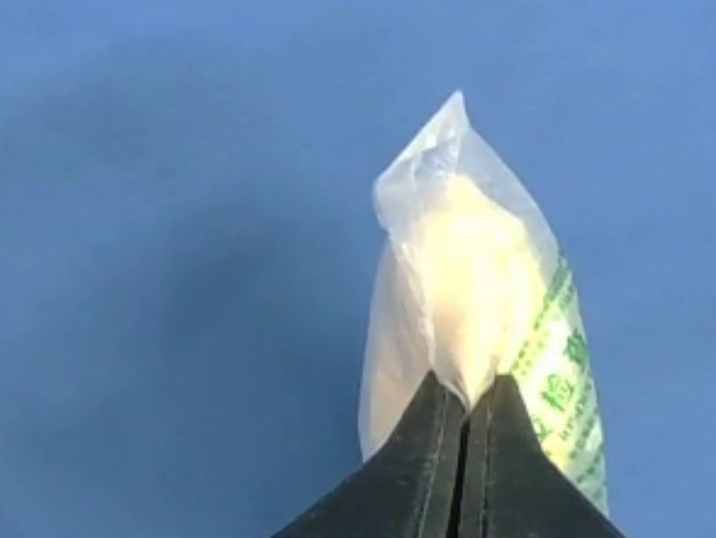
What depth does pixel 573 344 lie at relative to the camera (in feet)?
0.490

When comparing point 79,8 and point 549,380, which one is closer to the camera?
point 549,380

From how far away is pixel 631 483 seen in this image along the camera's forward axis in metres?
0.268

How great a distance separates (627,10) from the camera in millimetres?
263

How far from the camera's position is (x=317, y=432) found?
0.248 m

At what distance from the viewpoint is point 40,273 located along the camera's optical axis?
0.234 m

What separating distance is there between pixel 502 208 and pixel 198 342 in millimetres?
113

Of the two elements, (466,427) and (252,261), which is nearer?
(466,427)

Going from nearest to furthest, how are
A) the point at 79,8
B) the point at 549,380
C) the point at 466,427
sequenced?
the point at 466,427 → the point at 549,380 → the point at 79,8

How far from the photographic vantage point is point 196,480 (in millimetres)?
242

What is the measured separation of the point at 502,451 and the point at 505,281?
4.5cm

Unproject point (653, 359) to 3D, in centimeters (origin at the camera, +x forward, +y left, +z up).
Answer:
(26.8, -8.6, -2.6)

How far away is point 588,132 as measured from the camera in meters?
0.261

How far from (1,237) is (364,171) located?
0.086 metres

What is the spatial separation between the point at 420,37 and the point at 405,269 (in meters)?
0.122

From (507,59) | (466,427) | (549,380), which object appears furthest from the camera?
(507,59)

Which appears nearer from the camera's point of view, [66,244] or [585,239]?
[66,244]

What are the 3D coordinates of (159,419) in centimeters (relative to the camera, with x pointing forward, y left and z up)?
(24.0, 4.7, -3.6)

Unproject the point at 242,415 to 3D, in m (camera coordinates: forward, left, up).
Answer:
(0.244, 0.028, -0.036)

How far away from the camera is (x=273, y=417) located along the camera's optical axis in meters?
0.246

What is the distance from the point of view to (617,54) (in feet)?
0.860

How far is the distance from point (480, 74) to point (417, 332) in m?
0.129
